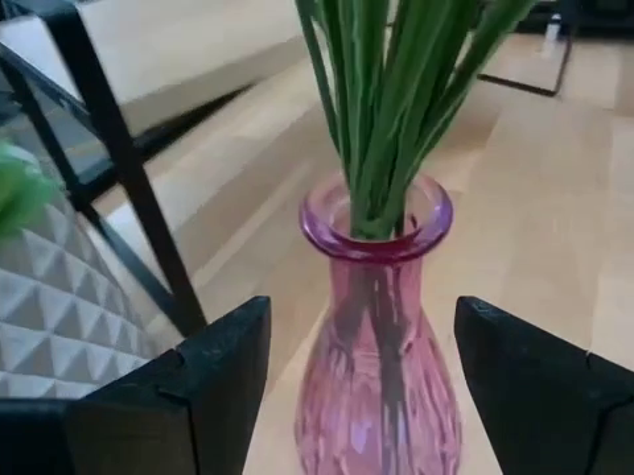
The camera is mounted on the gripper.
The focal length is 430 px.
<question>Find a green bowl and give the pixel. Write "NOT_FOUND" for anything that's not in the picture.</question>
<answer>NOT_FOUND</answer>
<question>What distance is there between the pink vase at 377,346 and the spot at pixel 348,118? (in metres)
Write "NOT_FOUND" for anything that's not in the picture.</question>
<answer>0.070 meters</answer>
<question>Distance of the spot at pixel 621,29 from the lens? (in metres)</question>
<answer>0.510 meters</answer>
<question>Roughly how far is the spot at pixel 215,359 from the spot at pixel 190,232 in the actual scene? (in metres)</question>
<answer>0.274 meters</answer>
